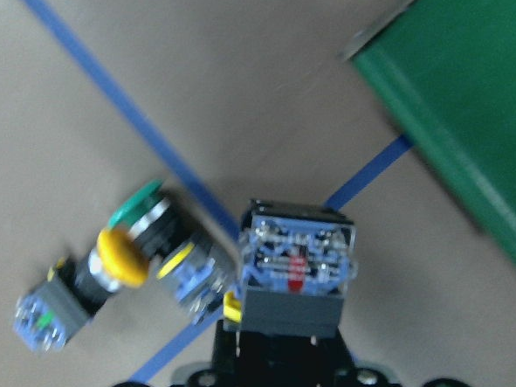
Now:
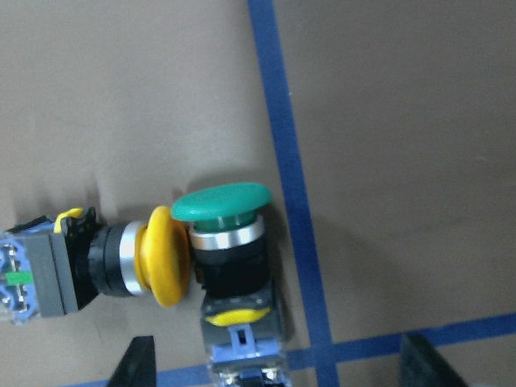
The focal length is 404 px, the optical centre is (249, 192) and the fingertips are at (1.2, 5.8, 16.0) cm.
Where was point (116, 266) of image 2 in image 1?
[91, 279]
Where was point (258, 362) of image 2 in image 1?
[203, 283]
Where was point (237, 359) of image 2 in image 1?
[192, 289]
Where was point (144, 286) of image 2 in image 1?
[117, 279]
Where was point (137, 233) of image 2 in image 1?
[96, 252]
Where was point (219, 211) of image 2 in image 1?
[130, 206]
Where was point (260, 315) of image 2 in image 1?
[190, 253]
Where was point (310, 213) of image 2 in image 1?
[202, 180]
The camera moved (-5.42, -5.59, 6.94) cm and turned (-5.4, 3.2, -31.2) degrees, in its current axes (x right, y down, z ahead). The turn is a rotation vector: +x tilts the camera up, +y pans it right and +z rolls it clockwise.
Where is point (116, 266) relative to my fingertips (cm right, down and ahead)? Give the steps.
Match in image 1: (91, 279)
Lens distortion: small
With the camera's turn undone = (91, 279) rotated by (5.4, -3.2, 31.2) degrees = (54, 142)
Parallax in y = 142 - 266 = -124 px
Pixels from centre = 142 - 192 = -50 px
Depth = (focal length * move down - pixels from centre * move ahead) / parallax = (404 * (-5.59) - (-50) * 6.94) / (-124) = (-2258.36 - (-347)) / (-124) = -1911.36 / (-124) = 15.4 cm
Right of the camera = (x - centre x) * depth / focal length = (116 - 249) * 15.4 / 404 = -5.1 cm
Down from the camera = (y - centre y) * depth / focal length = (266 - 192) * 15.4 / 404 = 2.8 cm
From the fingertips = (right, down, depth) - fingertips = (-5.1, 2.8, 15.4) - (1.2, 5.8, 16.0) = (-6.3, -3.0, -0.6) cm
If I closed now, would that point be between the fingertips? no
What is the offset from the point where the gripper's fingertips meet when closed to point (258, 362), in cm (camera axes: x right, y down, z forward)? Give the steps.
Match in image 1: (203, 283)
Lens distortion: small
With the camera's turn undone = (203, 283) rotated by (5.4, -3.2, 31.2) degrees = (151, 204)
Parallax in y = 204 - 362 = -158 px
Pixels from centre = 204 - 192 = 12 px
Depth = (focal length * move down - pixels from centre * move ahead) / parallax = (404 * (-5.59) - 12 * 6.94) / (-158) = (-2258.36 - 83.28) / (-158) = -2341.64 / (-158) = 14.8 cm
Right of the camera = (x - centre x) * depth / focal length = (258 - 249) * 14.8 / 404 = 0.3 cm
Down from the camera = (y - centre y) * depth / focal length = (362 - 192) * 14.8 / 404 = 6.2 cm
From the fingertips = (right, down, depth) - fingertips = (0.3, 6.2, 14.8) - (1.2, 5.8, 16.0) = (-0.9, 0.4, -1.2) cm
If I closed now, would that point be between the fingertips? yes
